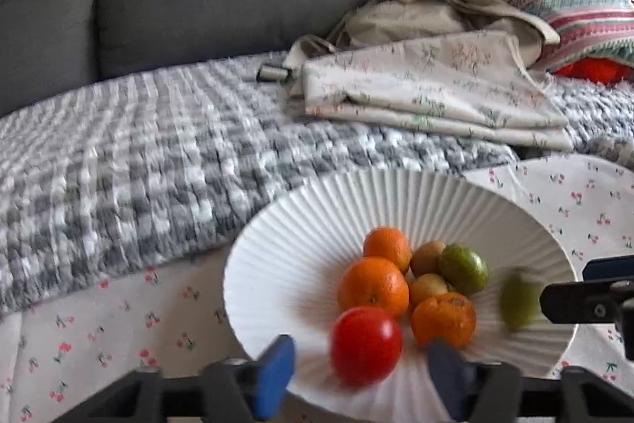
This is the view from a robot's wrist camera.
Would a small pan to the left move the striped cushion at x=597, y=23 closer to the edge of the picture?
yes
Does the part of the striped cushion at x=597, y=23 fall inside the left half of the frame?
no
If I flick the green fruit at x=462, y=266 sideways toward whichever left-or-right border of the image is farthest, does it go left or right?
left
